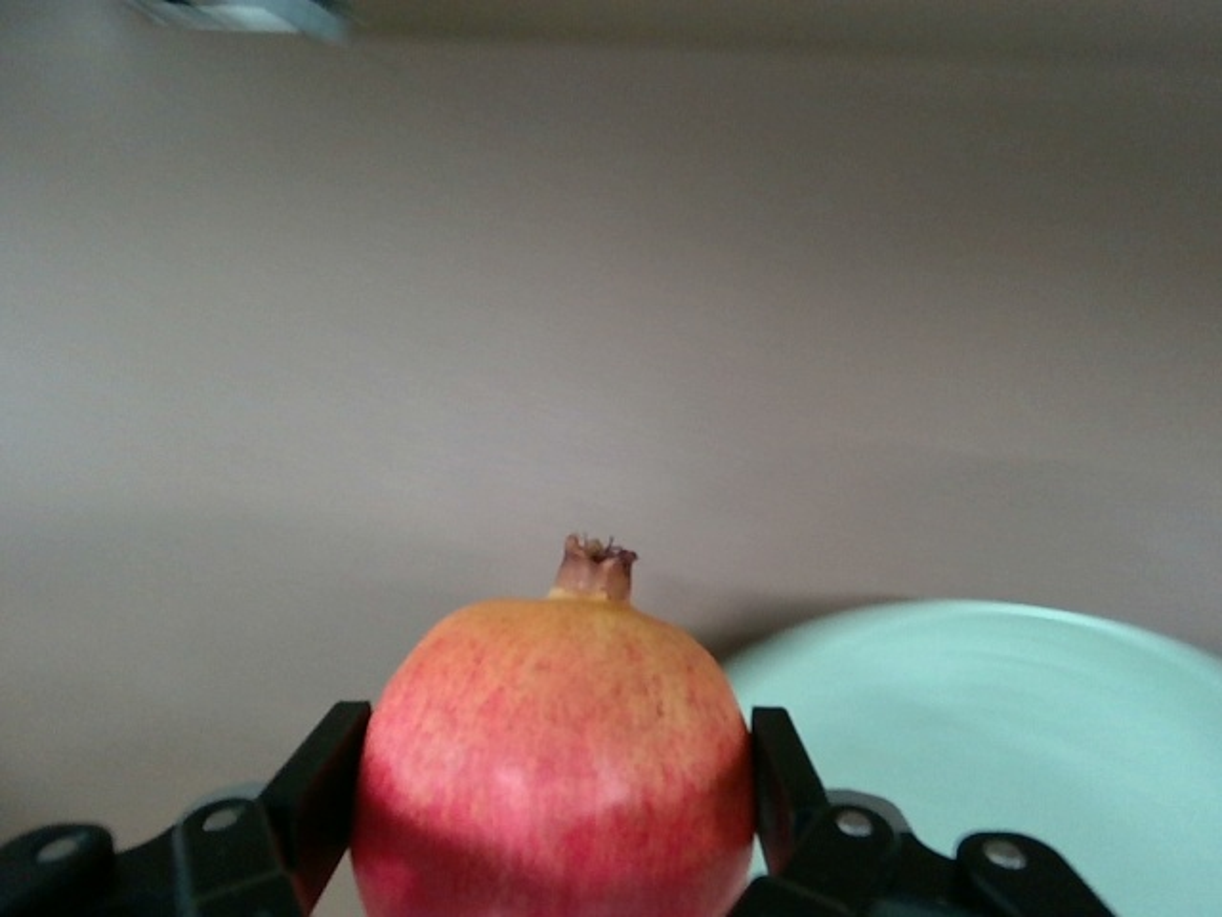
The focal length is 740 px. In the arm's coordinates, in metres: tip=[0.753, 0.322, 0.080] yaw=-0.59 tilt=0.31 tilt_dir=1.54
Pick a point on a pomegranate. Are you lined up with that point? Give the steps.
Pomegranate: pixel (554, 755)
Spot straight below the gripper: (567, 730)
Error right in the image ≈ 0.010 m
Error up in the image ≈ 0.008 m (as if seen from straight overhead; perspective puts the point's pixel below the landing spot)
Image right, in the arm's axes = (cos(yaw), sin(yaw)) = (cos(-0.59), sin(-0.59)) = (0.831, -0.556)
Image up, in the arm's axes = (-sin(yaw), cos(yaw)) = (0.556, 0.831)
Move = error right · image right + error up · image up = 0.010 · (0.831, -0.556) + 0.008 · (0.556, 0.831) = (0.013, 0.001) m
New position = tip + move = (0.753, 0.322) + (0.013, 0.001) = (0.766, 0.323) m
Length of the move = √(0.013² + 0.001²) = 0.013 m
Lined up (within 0.02 m)? 0.013 < 0.02, so yes
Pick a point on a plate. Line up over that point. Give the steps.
Plate: pixel (993, 726)
Spot straight below the gripper: (567, 730)
Error right in the image ≈ 0.113 m
Error up in the image ≈ -0.013 m
Image right, in the arm's axes = (cos(yaw), sin(yaw)) = (cos(-0.59), sin(-0.59)) = (0.831, -0.556)
Image up, in the arm's axes = (-sin(yaw), cos(yaw)) = (0.556, 0.831)
Move = error right · image right + error up · image up = 0.113 · (0.831, -0.556) + (-0.013) · (0.556, 0.831) = (0.087, -0.074) m
New position = tip + move = (0.753, 0.322) + (0.087, -0.074) = (0.840, 0.248) m
Length of the move = √(0.087² + (-0.074)²) = 0.114 m
Lined up already (within 0.02 m)? 0.114 ≥ 0.02, so no
